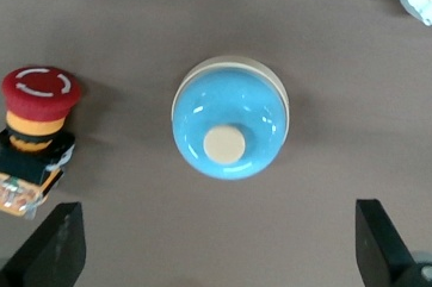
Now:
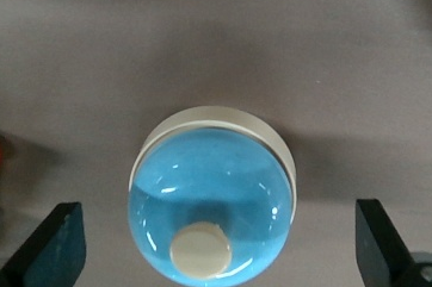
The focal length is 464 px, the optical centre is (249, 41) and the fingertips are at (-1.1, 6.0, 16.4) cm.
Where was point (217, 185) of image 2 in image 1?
[234, 103]
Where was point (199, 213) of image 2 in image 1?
[223, 120]
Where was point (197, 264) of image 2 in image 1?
[222, 152]
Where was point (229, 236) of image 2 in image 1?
[244, 135]
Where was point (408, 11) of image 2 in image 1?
out of view
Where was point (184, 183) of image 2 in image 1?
[211, 102]
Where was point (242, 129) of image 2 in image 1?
[251, 68]
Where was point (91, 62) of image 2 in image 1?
[145, 26]
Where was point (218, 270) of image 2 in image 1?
[236, 157]
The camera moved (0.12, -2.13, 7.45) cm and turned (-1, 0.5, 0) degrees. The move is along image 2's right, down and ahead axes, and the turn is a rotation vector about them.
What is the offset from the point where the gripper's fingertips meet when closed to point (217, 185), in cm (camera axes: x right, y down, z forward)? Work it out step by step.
In image 1: (234, 103)
Lens distortion: small
With the camera's turn undone = (234, 103) rotated by (1, -0.5, 0) degrees = (230, 95)
Shift in y = 95 − 185 = -90 px
Pixels from centre = 95 − 41 = 54 px
Depth = (focal length × move down − pixels from centre × move ahead) / shift = (464 × (-2.13) − 54 × 7.45) / (-90) = (-988.32 − 402.3) / (-90) = -1390.62 / (-90) = 15.5 cm
Right of the camera = (x − centre x) × depth / focal length = (217 − 249) × 15.5 / 464 = -1.1 cm
Down from the camera = (y − centre y) × depth / focal length = (185 − 41) × 15.5 / 464 = 4.8 cm
Offset = (right, down, depth) − fingertips = (-1.1, 4.8, 15.5) − (-1.1, 6.0, 16.4) = (0.0, -1.2, -0.9) cm
If I closed now, would that point be between the fingertips? maybe
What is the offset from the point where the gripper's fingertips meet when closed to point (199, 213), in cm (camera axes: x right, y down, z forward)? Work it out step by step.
In image 1: (223, 120)
Lens distortion: small
With the camera's turn undone = (223, 120) rotated by (1, -0.5, 0) degrees = (219, 112)
Shift in y = 112 − 213 = -101 px
Pixels from centre = 112 − 41 = 71 px
Depth = (focal length × move down − pixels from centre × move ahead) / shift = (464 × (-2.13) − 71 × 7.45) / (-101) = (-988.32 − 528.95) / (-101) = -1517.27 / (-101) = 15.0 cm
Right of the camera = (x − centre x) × depth / focal length = (199 − 249) × 15.0 / 464 = -1.6 cm
Down from the camera = (y − centre y) × depth / focal length = (213 − 41) × 15.0 / 464 = 5.6 cm
Offset = (right, down, depth) − fingertips = (-1.6, 5.6, 15.0) − (-1.1, 6.0, 16.4) = (-0.5, -0.4, -1.4) cm
If I closed now, would that point be between the fingertips? yes
